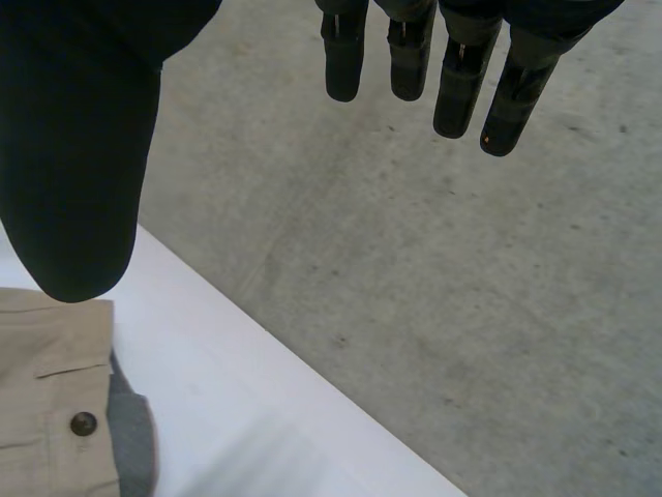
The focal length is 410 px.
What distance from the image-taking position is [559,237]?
2.010ft

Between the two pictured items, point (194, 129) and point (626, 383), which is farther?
point (194, 129)

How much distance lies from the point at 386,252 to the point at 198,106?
46.7 cm

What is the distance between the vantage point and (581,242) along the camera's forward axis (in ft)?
1.980

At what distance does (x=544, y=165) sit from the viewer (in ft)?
2.020

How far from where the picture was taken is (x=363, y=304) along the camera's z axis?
709 millimetres

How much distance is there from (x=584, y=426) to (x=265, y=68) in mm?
797

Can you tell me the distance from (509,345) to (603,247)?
200 mm

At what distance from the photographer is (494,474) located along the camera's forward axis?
651 mm

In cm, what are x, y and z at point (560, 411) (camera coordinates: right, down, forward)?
(35.7, 25.5, 62.0)

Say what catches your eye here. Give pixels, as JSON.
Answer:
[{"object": "shorts", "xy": [51, 404]}]

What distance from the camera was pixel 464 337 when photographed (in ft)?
2.163

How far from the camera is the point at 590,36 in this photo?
593 millimetres

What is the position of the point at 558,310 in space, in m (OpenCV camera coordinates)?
(0.351, 0.099, 0.616)

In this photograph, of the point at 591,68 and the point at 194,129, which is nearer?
the point at 591,68

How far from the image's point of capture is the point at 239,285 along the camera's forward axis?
30.81 inches

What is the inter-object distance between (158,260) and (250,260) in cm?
17.6
